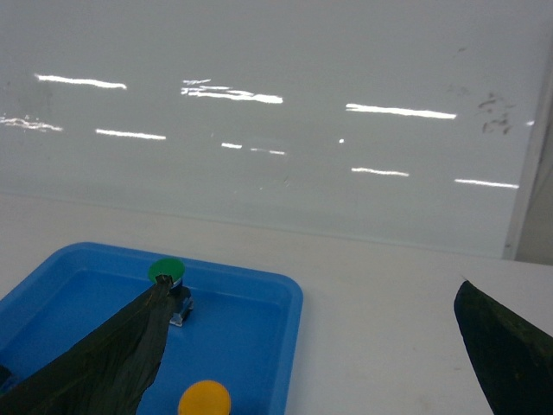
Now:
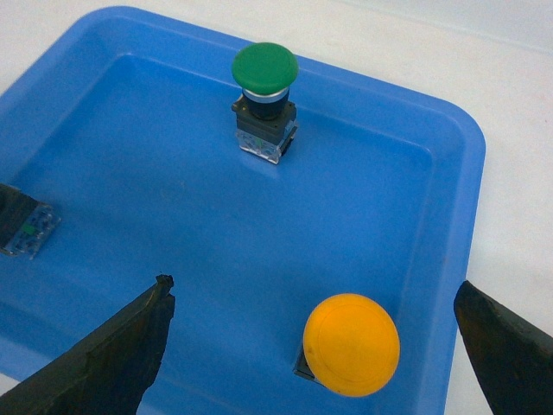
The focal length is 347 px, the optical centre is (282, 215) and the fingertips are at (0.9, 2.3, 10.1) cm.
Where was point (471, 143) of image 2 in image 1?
[294, 296]
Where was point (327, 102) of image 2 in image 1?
[216, 284]
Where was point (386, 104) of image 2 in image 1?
[247, 280]
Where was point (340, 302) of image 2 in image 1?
[199, 383]
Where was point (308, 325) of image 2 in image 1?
[181, 399]
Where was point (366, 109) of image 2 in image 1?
[237, 285]
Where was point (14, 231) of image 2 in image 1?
out of view
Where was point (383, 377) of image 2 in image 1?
out of view
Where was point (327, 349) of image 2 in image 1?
[189, 409]
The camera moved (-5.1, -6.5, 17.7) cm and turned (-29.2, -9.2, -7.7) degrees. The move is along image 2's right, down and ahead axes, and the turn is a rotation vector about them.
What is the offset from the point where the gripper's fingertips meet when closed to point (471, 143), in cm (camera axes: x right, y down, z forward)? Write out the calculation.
Same point in image 1: (294, 296)
Lens distortion: small
Without the rotation = (294, 296) rotated by (29.2, 9.2, 7.7) degrees = (353, 120)
Parallax in x = 353 − 471 = -118 px
Pixels from centre = 353 − 282 = 71 px
Depth = (focal length × move right − pixels from centre × move ahead) ÷ parallax = (347 × (-5.1) − 71 × 17.7) ÷ (-118) = (-1769.7 − 1256.7) ÷ (-118) = -3026.4 ÷ (-118) = 25.6 cm
Right of the camera = (x − centre x) × depth ÷ focal length = (471 − 282) × 25.6 ÷ 347 = 13.9 cm
Down from the camera = (y − centre y) × depth ÷ focal length = (143 − 215) × 25.6 ÷ 347 = -5.3 cm
From the fingertips = (right, down, depth) − fingertips = (13.9, -5.3, 25.6) − (0.9, 2.3, 10.1) = (13.0, -7.6, 15.5) cm
Between the fingers? no
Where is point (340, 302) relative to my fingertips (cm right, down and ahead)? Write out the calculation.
Same point in image 1: (199, 383)
Lens distortion: small
Without the rotation = (199, 383) rotated by (29.2, 9.2, 7.7) degrees = (254, 186)
Parallax in y = 186 − 302 = -116 px
Pixels from centre = 186 − 215 = -29 px
Depth = (focal length × move down − pixels from centre × move ahead) ÷ parallax = (347 × (-6.5) − (-29) × 17.7) ÷ (-116) = (-2255.5 − (-513.3)) ÷ (-116) = -1742.2 ÷ (-116) = 15.0 cm
Right of the camera = (x − centre x) × depth ÷ focal length = (340 − 282) × 15.0 ÷ 347 = 2.5 cm
Down from the camera = (y − centre y) × depth ÷ focal length = (302 − 215) × 15.0 ÷ 347 = 3.8 cm
From the fingertips = (right, down, depth) − fingertips = (2.5, 3.8, 15.0) − (0.9, 2.3, 10.1) = (1.6, 1.5, 4.9) cm
Between the fingers? no
